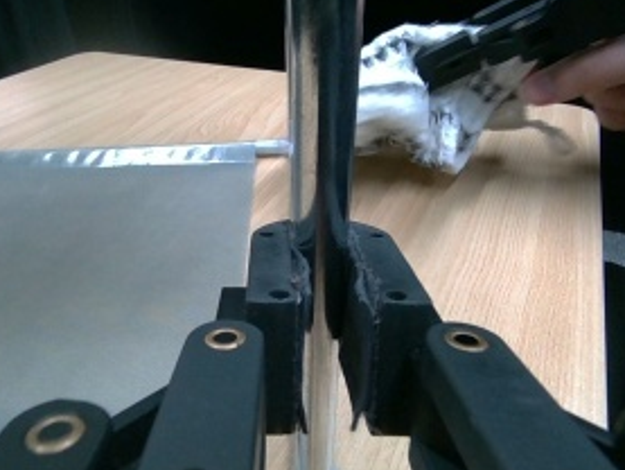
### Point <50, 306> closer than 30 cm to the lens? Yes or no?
Yes

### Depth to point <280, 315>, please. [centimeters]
7.7 cm, roughly.

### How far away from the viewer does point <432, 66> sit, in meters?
It's about 0.298 m away.

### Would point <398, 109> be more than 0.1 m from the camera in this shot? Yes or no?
Yes

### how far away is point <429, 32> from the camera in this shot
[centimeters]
That's 30.8 cm.

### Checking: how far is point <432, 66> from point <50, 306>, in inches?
Around 9.8 in, point to point.

